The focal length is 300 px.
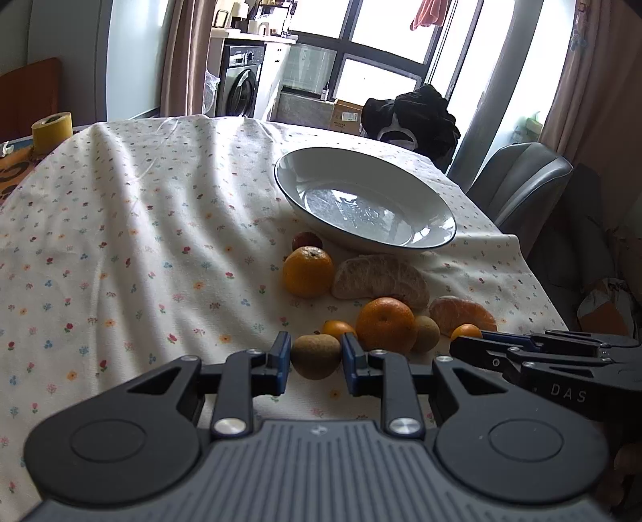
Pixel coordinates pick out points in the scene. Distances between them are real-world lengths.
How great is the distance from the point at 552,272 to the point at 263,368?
4.733ft

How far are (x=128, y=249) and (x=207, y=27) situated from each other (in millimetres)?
1251

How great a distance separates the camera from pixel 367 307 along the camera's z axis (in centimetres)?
19.8

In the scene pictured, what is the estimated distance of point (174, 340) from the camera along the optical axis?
0.171m

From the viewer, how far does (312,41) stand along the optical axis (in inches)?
87.54

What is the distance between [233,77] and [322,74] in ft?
4.541

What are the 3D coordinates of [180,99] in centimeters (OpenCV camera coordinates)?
(-57.3, -70.4, 101.0)

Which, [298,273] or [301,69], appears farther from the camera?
[301,69]

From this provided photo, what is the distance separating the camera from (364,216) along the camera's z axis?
327 millimetres

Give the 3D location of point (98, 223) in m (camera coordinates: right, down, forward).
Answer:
(-0.209, -0.042, 0.227)

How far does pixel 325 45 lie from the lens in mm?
2233

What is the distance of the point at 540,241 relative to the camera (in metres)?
1.113

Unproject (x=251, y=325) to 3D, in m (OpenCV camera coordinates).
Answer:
(-0.045, 0.039, 0.199)

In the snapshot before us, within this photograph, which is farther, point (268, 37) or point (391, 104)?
point (268, 37)

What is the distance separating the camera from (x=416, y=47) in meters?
2.072

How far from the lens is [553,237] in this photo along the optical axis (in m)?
1.056

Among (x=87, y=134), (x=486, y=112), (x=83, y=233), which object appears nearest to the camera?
(x=83, y=233)

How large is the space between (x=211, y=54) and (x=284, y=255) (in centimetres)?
156.9

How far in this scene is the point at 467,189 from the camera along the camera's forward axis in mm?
1269

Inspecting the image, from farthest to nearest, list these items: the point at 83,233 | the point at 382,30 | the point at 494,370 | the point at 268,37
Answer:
the point at 382,30 > the point at 268,37 > the point at 83,233 > the point at 494,370

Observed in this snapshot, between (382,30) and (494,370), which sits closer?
(494,370)

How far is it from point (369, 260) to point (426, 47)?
9.405 ft

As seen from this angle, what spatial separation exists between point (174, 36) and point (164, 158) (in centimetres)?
95.1
